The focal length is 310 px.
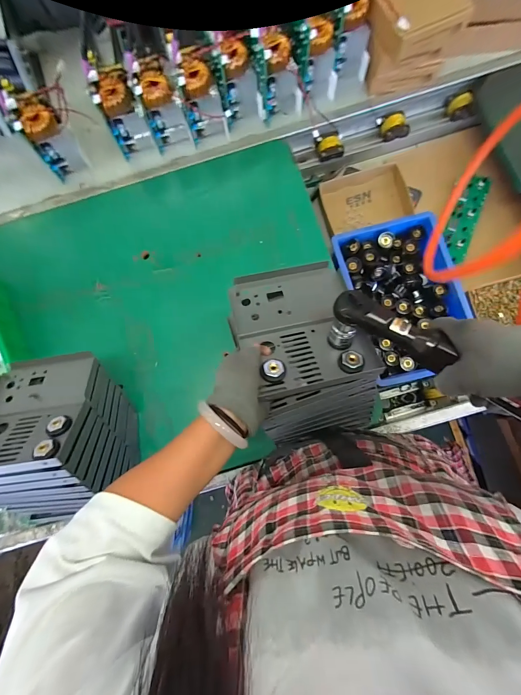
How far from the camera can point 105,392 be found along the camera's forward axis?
46.5cm

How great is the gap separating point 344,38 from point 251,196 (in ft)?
1.032

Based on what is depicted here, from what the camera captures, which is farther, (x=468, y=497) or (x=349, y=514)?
(x=468, y=497)

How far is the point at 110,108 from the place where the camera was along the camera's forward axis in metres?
0.540

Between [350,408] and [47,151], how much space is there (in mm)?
723

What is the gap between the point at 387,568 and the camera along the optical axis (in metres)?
0.200

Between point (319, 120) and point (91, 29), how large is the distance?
58.1cm

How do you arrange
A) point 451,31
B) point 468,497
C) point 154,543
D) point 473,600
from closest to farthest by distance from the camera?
point 473,600 < point 468,497 < point 154,543 < point 451,31

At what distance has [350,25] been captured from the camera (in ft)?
1.775

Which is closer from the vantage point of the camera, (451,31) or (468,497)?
(468,497)

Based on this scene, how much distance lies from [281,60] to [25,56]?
24.66 inches

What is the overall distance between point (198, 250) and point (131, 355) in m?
0.243

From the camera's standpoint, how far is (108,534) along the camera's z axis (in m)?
0.253

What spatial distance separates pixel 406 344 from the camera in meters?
0.314

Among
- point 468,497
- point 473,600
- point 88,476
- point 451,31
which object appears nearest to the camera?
point 473,600

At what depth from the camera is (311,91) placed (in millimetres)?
625

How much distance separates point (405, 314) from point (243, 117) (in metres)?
0.528

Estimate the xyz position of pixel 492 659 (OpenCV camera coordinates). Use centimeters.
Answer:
(11.2, 15.0, 14.8)

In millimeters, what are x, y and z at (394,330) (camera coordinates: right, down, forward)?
(137, -17, 315)

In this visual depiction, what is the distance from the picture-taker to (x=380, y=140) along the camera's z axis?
0.665 meters

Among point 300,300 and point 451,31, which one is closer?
point 300,300

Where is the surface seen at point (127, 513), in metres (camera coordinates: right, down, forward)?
(-0.116, 0.145, 0.269)

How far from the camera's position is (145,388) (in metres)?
0.561
